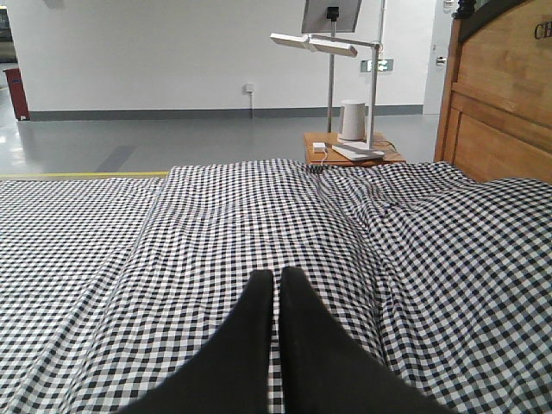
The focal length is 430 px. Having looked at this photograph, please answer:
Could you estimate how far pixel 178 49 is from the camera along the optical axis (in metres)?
4.522

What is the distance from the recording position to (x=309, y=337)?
0.081 m

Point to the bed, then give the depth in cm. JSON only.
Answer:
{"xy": [259, 216], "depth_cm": 106.9}

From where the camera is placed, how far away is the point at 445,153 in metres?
1.592

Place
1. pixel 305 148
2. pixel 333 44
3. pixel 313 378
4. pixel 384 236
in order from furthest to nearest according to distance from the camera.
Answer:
1. pixel 305 148
2. pixel 333 44
3. pixel 384 236
4. pixel 313 378

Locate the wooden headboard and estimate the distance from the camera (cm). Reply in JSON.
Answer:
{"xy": [500, 95], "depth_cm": 121.2}

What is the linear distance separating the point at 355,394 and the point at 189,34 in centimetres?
481.4

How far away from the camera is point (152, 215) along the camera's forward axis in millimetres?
1137

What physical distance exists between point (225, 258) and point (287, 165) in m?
0.606

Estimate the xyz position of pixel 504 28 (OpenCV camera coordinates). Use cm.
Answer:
(61.5, -45.3, 117.2)

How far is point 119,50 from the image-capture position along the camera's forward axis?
450.0 centimetres

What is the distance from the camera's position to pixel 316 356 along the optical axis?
75mm

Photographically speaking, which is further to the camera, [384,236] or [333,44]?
[333,44]

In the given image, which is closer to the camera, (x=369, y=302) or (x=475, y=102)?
(x=369, y=302)

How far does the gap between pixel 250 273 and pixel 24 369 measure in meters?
0.407

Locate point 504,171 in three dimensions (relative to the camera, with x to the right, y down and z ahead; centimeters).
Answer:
(63.3, -6.7, 121.0)

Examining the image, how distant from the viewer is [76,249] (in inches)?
42.77

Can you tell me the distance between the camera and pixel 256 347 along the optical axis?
0.077 m

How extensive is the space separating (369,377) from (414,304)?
0.794m
